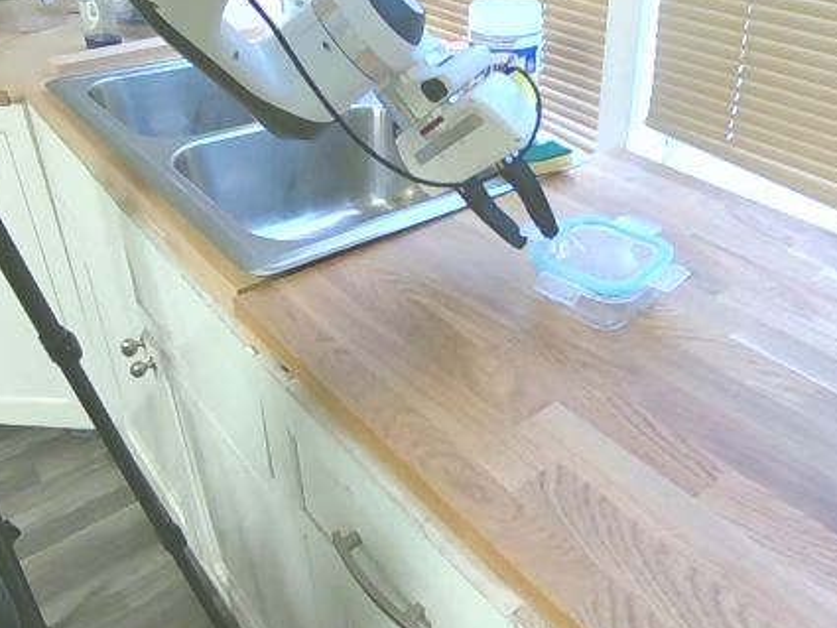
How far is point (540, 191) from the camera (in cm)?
78.5
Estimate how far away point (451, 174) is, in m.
0.83
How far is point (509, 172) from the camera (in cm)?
78.0
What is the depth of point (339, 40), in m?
0.67
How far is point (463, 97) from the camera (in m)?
0.73
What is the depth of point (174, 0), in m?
0.53
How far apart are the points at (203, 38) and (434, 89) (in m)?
0.23
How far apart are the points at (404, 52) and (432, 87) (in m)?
0.06
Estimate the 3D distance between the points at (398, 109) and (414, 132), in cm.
5.9
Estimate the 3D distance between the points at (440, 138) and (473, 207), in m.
0.09
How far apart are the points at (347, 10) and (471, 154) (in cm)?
19.9
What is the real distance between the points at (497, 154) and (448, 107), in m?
0.07
